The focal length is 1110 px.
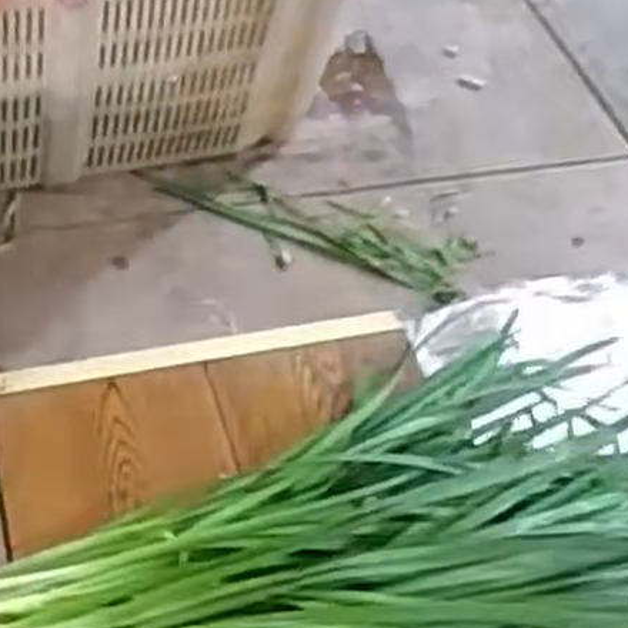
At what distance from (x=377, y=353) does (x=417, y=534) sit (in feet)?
0.568

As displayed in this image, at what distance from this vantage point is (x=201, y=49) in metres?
1.108

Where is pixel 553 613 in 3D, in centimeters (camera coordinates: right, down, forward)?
(13.3, 16.8, 67.4)

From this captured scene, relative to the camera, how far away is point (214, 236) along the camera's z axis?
1163mm

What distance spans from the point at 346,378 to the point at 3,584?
296 mm

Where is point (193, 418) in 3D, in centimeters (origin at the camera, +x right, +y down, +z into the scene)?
(-8.3, 7.1, 76.0)

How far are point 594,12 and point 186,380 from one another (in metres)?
1.164

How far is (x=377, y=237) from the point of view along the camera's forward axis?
1.240 m

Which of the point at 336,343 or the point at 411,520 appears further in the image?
the point at 336,343

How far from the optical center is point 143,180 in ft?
4.040

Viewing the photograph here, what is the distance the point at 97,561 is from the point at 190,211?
0.647 metres

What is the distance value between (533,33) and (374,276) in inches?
23.83

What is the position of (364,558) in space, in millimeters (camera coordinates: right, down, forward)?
(27, 137, 648)

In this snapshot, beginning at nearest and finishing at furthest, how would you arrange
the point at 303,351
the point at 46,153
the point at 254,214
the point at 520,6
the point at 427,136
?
the point at 303,351 < the point at 46,153 < the point at 254,214 < the point at 427,136 < the point at 520,6

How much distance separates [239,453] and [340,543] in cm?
12.6

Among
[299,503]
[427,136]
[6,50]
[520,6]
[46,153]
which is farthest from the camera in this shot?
[520,6]

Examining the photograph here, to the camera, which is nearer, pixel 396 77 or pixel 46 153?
pixel 46 153

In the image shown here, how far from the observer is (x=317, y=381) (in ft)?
2.616

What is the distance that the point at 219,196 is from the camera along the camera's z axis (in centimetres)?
123.6

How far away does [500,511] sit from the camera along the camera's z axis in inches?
27.94

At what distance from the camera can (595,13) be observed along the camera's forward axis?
1695mm

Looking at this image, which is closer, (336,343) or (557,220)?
(336,343)

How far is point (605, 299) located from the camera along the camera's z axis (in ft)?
3.984
